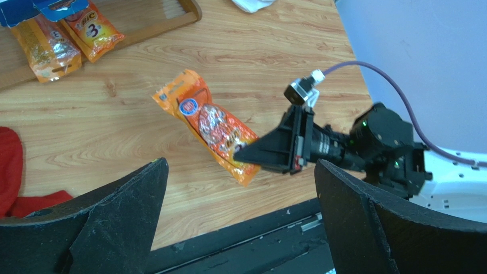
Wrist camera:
Prompt: Advance the TCP 0.1 m along its approach direction: would it remain short of the red cloth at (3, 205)?
Response: no

Prompt: Check: the red cloth lies to the left of the end effector?
Response: yes

